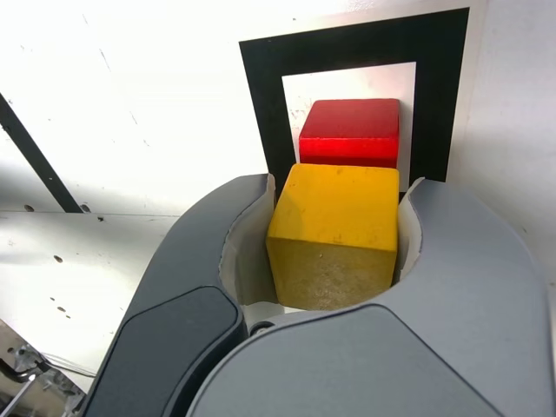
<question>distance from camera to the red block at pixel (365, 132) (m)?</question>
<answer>About 0.136 m from the camera.</answer>
